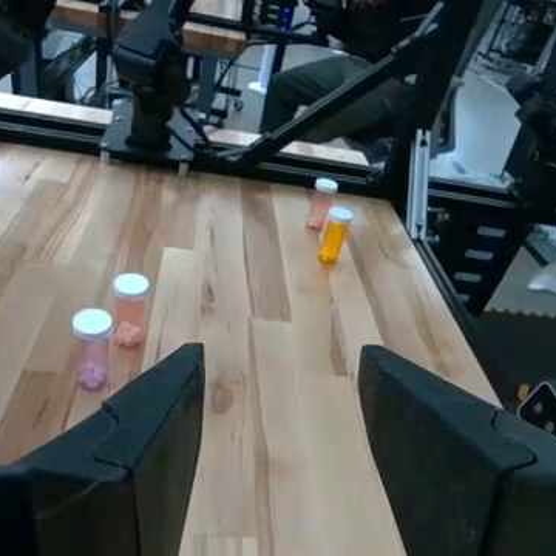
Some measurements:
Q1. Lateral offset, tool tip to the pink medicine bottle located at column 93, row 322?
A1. left by 11.6 centimeters

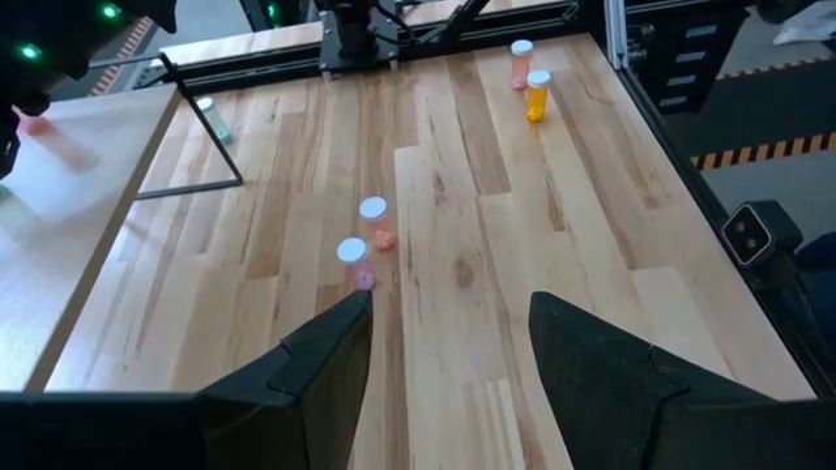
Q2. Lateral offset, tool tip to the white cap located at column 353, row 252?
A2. left by 7.2 centimeters

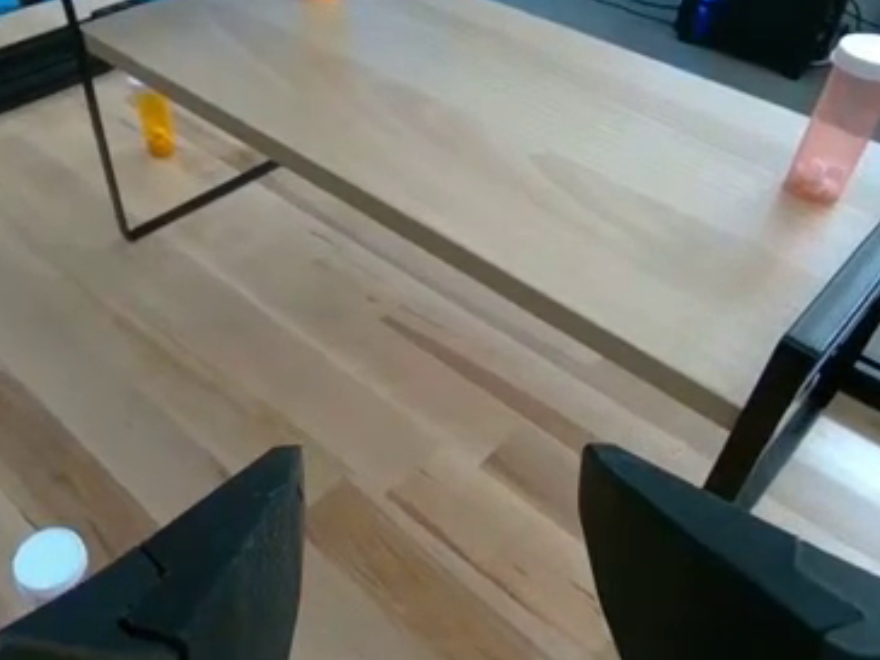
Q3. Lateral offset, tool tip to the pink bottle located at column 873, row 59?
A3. right by 16.9 centimeters

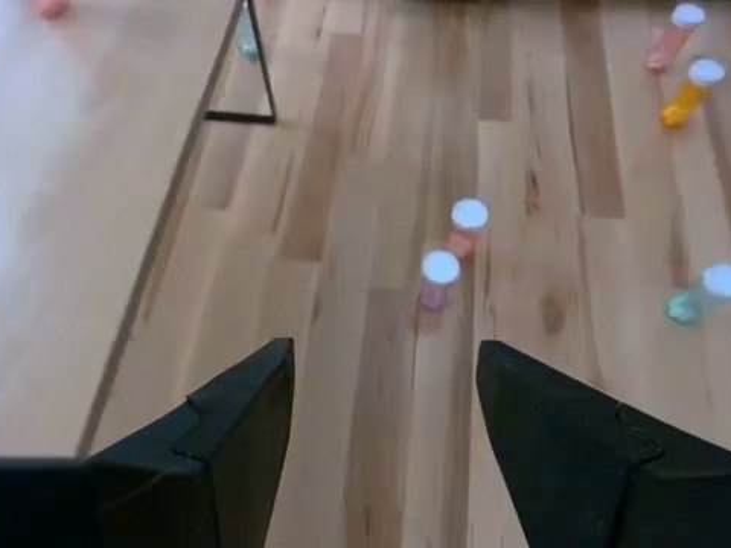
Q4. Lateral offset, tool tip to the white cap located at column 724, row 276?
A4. right by 25.2 centimeters

